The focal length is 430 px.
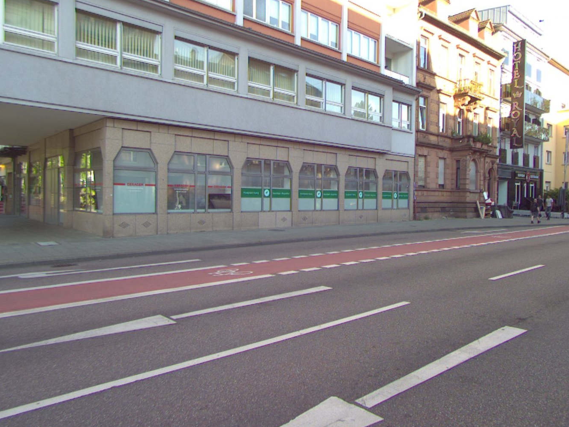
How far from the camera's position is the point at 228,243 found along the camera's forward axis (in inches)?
551

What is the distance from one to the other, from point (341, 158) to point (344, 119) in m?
1.99

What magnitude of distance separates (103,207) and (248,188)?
20.4ft

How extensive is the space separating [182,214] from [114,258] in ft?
17.7

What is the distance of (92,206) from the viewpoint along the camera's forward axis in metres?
17.2

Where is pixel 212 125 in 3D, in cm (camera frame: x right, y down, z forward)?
(-287, -335, 1671)

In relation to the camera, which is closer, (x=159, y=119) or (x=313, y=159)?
(x=159, y=119)

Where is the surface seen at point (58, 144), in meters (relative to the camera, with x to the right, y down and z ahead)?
(-9.80, -2.88, 18.27)

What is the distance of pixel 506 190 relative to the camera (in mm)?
37598

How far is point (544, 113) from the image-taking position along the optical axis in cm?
4244

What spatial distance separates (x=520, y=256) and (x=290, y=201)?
1077cm

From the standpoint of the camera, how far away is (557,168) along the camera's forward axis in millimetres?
45753

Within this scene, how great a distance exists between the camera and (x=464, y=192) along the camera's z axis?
3000 cm

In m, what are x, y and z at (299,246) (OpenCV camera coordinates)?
(0.51, 1.03, 13.95)

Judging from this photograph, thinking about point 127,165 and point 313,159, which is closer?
point 127,165

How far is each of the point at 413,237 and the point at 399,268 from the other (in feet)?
26.5

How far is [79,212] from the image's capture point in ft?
54.9

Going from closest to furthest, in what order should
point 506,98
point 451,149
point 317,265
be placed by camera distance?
1. point 317,265
2. point 451,149
3. point 506,98

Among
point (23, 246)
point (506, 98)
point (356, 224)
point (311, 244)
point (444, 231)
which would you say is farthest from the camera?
point (506, 98)

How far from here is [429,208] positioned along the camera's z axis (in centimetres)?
2842

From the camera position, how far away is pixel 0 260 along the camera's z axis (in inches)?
392

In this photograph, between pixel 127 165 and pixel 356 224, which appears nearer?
pixel 127 165

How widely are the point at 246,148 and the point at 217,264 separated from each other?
9103 millimetres
